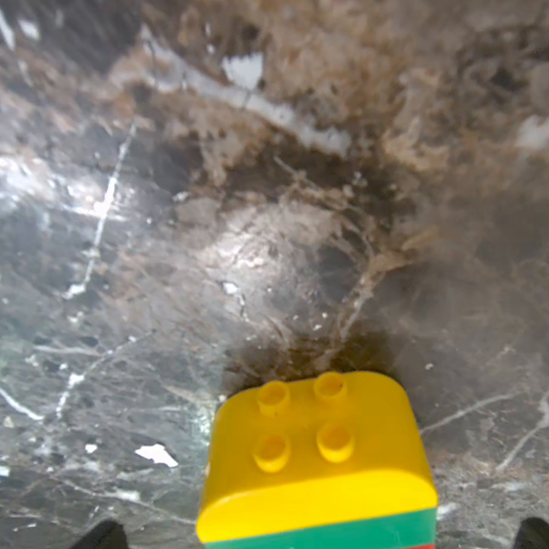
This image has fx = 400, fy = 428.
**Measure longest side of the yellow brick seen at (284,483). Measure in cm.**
about 5.5 centimetres

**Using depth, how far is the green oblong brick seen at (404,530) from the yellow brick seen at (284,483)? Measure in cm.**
about 3.8 centimetres

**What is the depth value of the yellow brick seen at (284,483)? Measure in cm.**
about 9.6 centimetres

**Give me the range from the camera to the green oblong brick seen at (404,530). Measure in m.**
about 0.110 metres

